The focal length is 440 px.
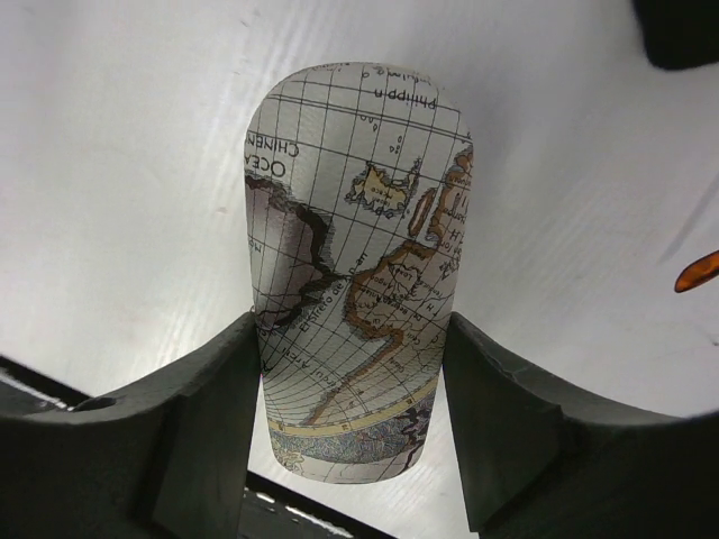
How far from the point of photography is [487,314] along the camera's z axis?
0.661 feet

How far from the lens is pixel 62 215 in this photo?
0.21 metres

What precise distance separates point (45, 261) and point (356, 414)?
185 millimetres

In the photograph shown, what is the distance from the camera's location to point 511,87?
160 mm

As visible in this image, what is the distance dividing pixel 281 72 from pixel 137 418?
5.67 inches

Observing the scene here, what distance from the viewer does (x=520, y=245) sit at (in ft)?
0.61

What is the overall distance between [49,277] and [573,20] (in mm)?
262

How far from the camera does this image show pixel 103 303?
22.8 cm

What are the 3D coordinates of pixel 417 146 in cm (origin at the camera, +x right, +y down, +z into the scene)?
(1.4, -2.9, 10.3)

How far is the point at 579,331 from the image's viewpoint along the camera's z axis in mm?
199

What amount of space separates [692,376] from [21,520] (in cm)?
24.6

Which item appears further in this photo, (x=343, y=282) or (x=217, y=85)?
(x=217, y=85)

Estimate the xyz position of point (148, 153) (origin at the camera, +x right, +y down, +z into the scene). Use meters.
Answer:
(-0.092, -0.051, 0.190)

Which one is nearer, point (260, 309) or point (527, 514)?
point (527, 514)

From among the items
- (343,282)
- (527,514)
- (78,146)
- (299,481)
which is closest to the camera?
(527,514)

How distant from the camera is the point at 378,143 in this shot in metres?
0.10

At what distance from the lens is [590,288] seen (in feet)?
0.62

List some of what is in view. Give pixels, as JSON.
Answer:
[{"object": "map-print glasses case", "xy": [360, 191]}]
